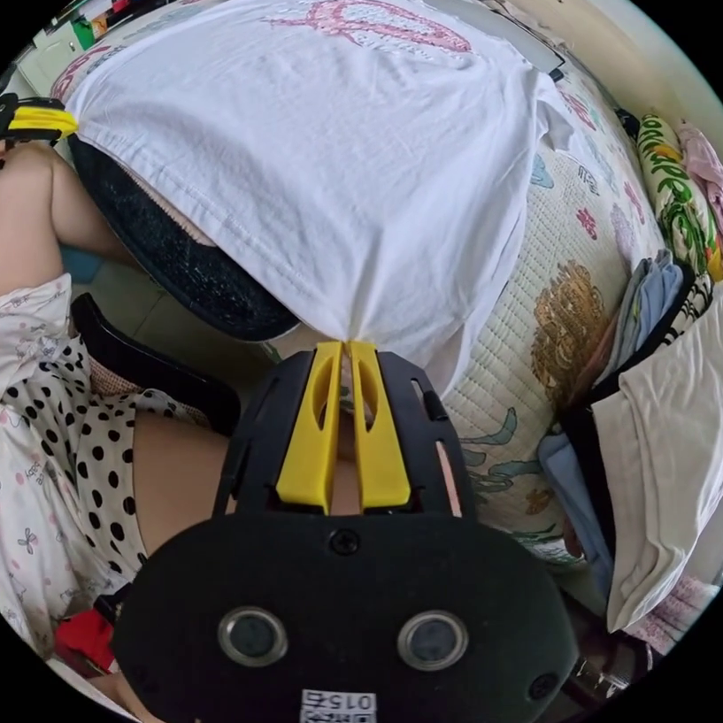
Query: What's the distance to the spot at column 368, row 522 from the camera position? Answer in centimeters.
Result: 5.0 cm
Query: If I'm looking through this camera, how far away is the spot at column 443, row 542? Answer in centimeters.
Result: 4.6 cm
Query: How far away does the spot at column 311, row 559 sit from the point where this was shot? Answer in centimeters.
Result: 4.3 cm
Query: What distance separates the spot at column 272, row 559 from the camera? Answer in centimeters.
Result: 4.2 cm
